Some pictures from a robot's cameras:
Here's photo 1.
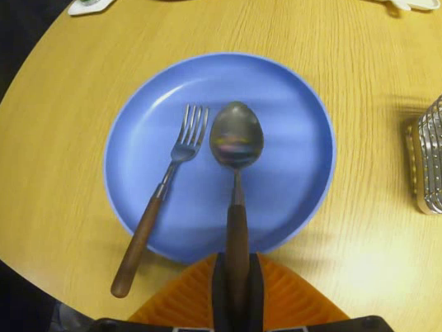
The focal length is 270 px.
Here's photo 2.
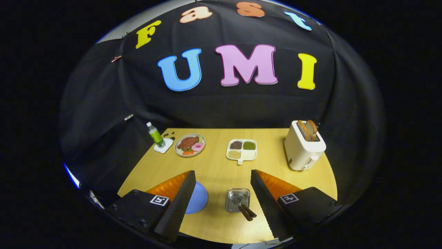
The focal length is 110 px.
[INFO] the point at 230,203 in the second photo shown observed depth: 31 centimeters
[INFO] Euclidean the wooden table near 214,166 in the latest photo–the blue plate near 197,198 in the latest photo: 21 centimeters
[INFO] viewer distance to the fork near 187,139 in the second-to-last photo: 25 centimeters
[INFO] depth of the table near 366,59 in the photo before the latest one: 24 centimeters
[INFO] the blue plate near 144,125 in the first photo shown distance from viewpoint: 26 centimeters
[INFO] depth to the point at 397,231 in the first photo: 19 centimeters
